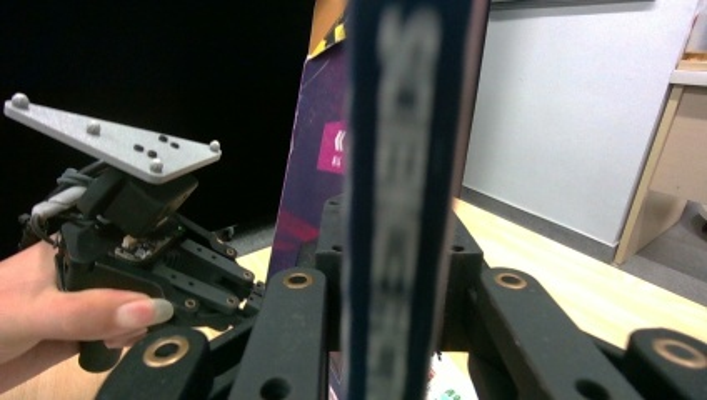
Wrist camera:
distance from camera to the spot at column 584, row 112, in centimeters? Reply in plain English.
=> The z-distance from the camera to the spot at column 584, row 112 is 132.3 centimeters.
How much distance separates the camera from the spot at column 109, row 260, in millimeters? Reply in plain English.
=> In this image, the depth of the spot at column 109, row 260 is roughly 178 millimeters.
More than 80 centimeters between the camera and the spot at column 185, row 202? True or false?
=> True.
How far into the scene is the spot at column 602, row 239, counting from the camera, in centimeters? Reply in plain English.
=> The estimated depth of the spot at column 602, row 239 from the camera is 139.9 centimeters.
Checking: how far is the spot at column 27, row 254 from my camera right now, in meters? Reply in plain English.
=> Seen from the camera, the spot at column 27, row 254 lies at a depth of 0.171 meters.
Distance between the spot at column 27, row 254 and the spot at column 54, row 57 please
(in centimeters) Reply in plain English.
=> A string stretched from the spot at column 27, row 254 to the spot at column 54, row 57 would measure 109.2 centimeters.
